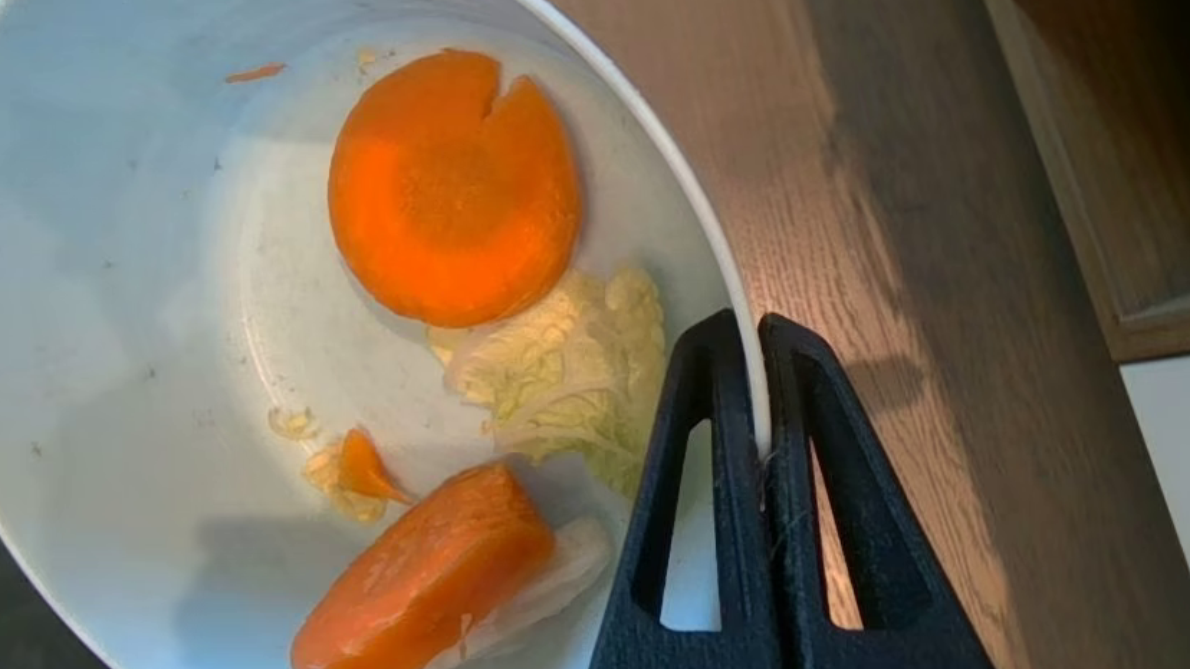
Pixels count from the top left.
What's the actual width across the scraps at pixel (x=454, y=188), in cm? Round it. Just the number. 4
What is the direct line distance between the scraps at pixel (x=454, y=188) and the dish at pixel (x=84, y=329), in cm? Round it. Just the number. 6
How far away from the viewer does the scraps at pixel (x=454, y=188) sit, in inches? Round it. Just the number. 5
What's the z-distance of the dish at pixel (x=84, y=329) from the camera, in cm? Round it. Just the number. 14
